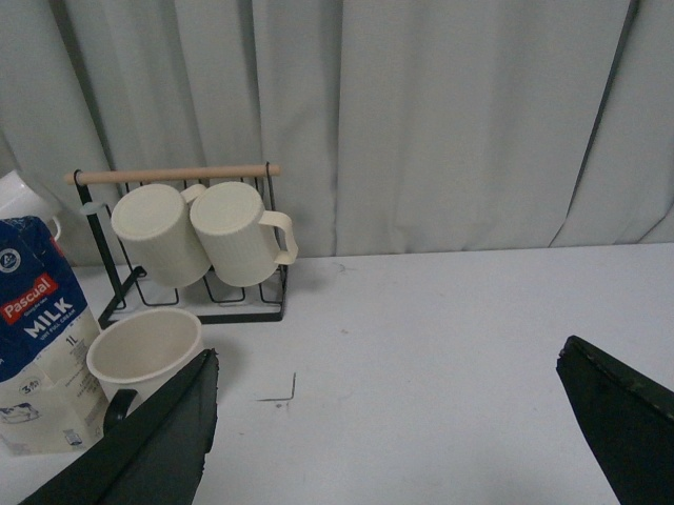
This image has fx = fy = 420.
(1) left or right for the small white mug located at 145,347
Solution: To grasp the small white mug located at 145,347, the jaws have to slide left.
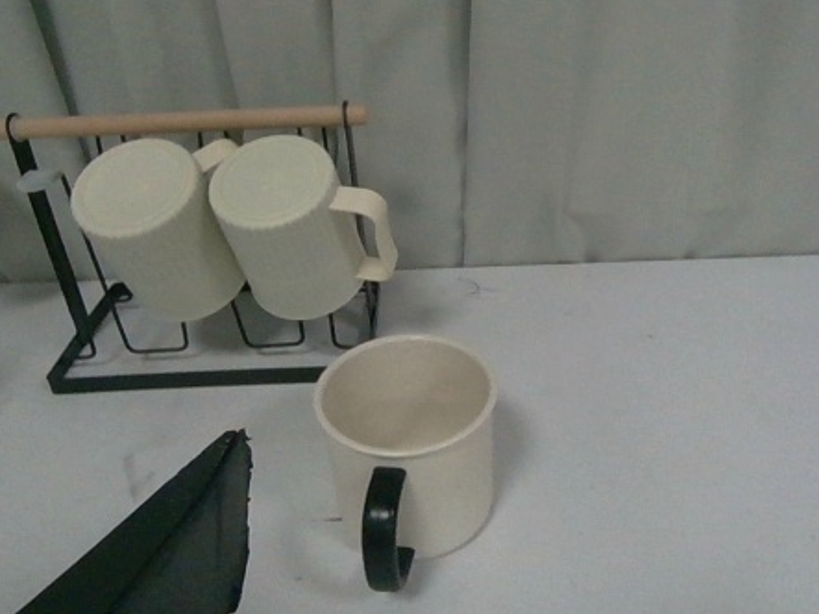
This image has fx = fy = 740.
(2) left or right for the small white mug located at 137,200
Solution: To grasp the small white mug located at 137,200, the jaws have to slide left.
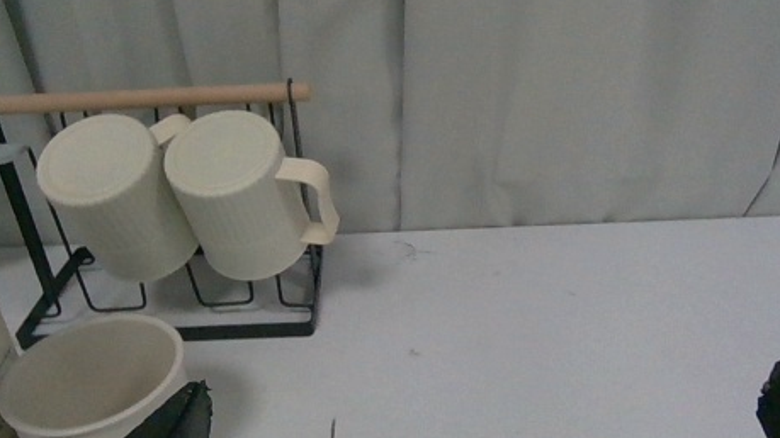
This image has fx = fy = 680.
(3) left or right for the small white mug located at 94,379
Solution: To grasp the small white mug located at 94,379, the jaws have to slide left.
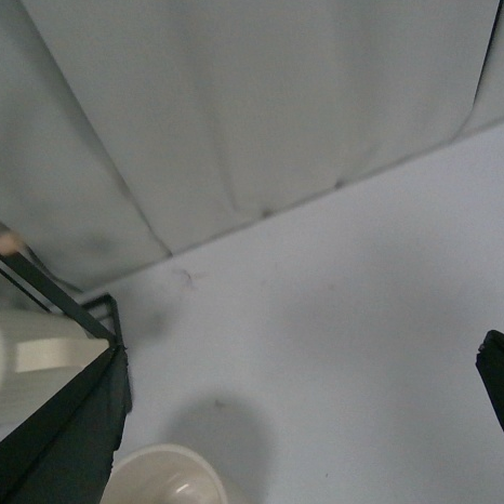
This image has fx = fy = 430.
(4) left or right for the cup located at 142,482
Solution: To grasp the cup located at 142,482, the jaws have to slide left.
